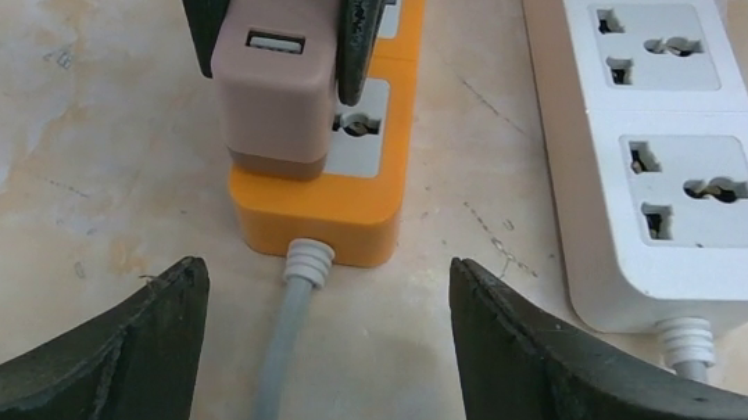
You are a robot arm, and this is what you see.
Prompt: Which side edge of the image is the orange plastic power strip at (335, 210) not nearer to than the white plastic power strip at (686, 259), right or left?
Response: right

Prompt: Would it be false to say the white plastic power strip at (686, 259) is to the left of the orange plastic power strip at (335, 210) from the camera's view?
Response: yes

